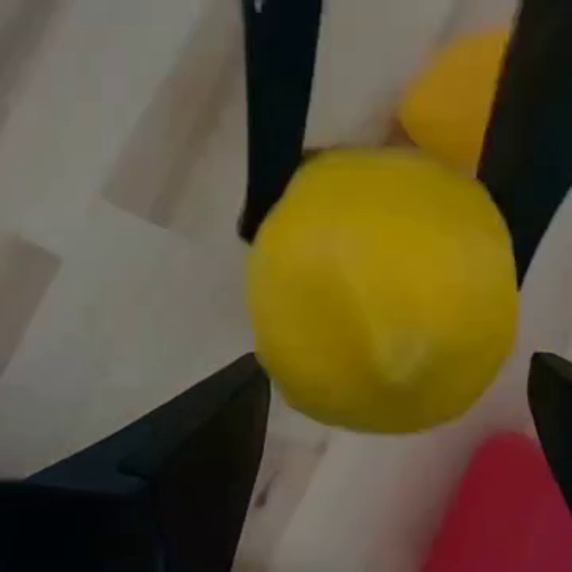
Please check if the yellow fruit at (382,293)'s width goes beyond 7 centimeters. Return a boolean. false
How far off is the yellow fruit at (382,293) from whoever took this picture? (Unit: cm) about 7.9 centimeters
